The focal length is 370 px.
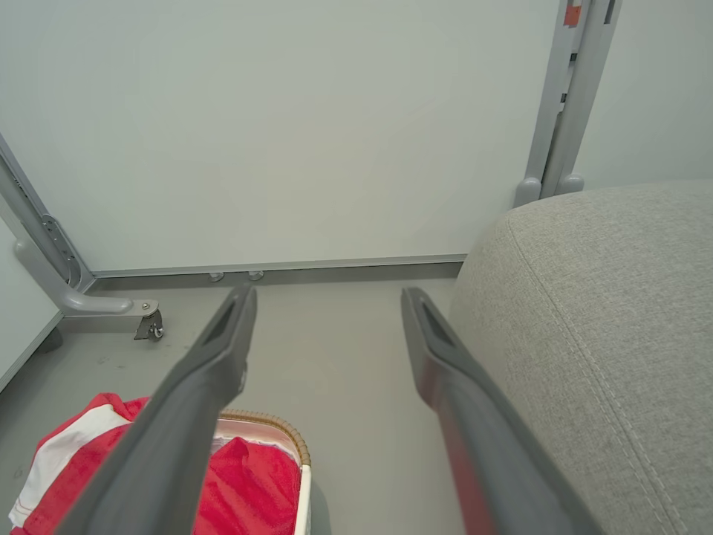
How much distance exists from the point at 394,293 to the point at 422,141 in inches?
12.56

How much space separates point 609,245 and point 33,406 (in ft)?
2.996

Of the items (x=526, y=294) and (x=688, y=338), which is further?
(x=526, y=294)

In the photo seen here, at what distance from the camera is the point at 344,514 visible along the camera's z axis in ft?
1.552

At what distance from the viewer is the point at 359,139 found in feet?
2.020

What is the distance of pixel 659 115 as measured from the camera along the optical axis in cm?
59.8

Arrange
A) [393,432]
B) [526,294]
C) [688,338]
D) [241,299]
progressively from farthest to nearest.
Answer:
[393,432]
[526,294]
[688,338]
[241,299]

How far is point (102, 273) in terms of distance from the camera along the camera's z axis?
802 mm

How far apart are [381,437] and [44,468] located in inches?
16.70

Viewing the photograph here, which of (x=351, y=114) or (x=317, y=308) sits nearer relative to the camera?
(x=351, y=114)

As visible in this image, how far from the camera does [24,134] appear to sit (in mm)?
593

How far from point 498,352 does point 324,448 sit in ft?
1.091

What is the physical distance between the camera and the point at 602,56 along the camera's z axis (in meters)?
0.549

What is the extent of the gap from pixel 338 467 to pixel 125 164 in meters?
0.639

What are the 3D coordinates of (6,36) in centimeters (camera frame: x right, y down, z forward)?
(-55.2, -37.0, 49.2)

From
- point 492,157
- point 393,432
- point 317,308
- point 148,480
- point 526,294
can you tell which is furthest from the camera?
point 317,308

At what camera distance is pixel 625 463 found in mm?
214

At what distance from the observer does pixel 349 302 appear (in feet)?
2.571

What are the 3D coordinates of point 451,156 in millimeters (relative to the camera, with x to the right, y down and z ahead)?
(160, -188, 637)

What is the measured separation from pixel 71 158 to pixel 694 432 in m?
0.883

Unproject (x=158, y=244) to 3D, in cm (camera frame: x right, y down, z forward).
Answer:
(-43.1, -4.9, 75.1)

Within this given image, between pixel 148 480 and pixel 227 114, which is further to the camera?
pixel 227 114

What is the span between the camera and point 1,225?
564 mm
